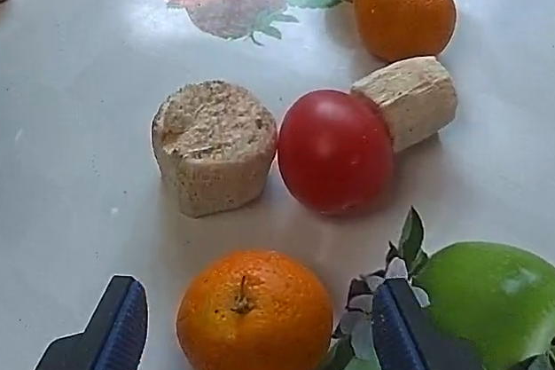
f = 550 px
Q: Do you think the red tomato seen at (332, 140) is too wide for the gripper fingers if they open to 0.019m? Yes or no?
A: yes
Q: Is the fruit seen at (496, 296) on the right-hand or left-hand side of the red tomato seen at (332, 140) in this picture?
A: right
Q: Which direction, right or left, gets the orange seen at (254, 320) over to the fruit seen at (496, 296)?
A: right
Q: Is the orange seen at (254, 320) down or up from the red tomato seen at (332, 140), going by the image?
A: down
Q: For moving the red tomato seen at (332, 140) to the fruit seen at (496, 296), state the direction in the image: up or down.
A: down
